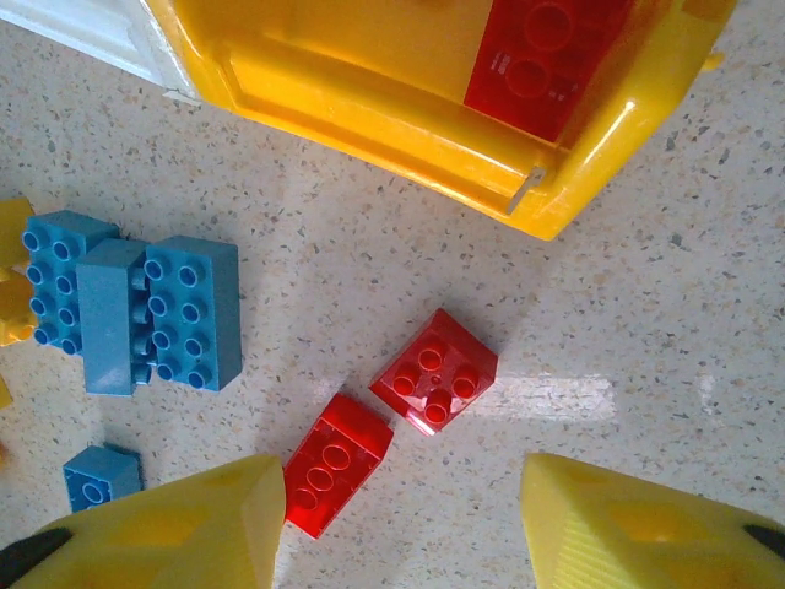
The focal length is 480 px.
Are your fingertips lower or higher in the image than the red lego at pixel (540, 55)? lower
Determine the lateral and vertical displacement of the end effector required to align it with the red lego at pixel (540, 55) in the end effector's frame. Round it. right 4 centimeters; up 7 centimeters
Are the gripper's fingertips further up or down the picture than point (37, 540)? up
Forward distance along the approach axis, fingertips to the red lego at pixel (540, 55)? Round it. 8 centimeters
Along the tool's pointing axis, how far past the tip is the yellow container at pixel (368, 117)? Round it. 7 centimeters
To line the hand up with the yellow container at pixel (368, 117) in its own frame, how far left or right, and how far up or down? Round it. left 1 centimeter, then up 6 centimeters
